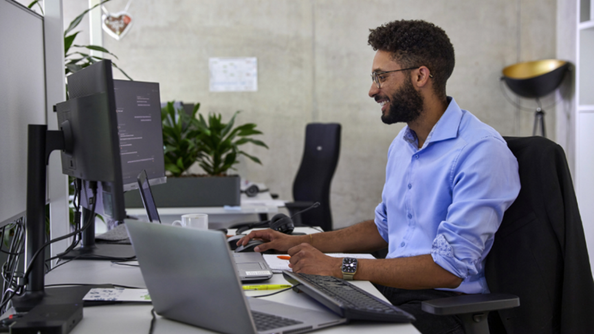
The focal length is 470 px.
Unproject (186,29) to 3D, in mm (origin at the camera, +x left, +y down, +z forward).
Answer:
(1058, -1313, 4488)

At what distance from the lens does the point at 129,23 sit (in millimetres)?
4352

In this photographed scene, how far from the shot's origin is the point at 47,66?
1526 mm

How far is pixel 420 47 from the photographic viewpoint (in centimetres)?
141

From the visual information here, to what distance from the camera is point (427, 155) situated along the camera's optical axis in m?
1.38

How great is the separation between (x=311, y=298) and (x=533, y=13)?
15.3 ft

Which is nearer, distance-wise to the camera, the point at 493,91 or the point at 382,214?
the point at 382,214

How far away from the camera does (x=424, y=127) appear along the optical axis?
57.6 inches

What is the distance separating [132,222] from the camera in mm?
855

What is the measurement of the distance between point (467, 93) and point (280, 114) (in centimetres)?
187

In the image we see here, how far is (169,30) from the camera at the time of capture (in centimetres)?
448

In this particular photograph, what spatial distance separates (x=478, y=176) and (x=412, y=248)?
0.31m

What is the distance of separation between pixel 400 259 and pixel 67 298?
2.56ft

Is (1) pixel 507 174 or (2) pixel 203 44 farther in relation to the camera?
(2) pixel 203 44

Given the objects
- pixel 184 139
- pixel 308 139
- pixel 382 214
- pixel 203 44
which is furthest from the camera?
pixel 203 44

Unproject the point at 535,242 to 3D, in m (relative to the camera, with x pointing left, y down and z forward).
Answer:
(-0.57, 0.18, 1.12)

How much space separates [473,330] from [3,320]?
95 cm

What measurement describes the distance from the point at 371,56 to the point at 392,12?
0.47 metres

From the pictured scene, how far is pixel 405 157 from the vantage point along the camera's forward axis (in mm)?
1518

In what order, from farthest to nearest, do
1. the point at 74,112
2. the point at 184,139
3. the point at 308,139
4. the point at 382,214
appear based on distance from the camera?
the point at 308,139, the point at 184,139, the point at 382,214, the point at 74,112

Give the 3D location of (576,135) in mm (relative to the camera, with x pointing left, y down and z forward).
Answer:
(-1921, -216, 3229)

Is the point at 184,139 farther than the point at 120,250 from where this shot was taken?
Yes

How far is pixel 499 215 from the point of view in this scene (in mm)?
1153
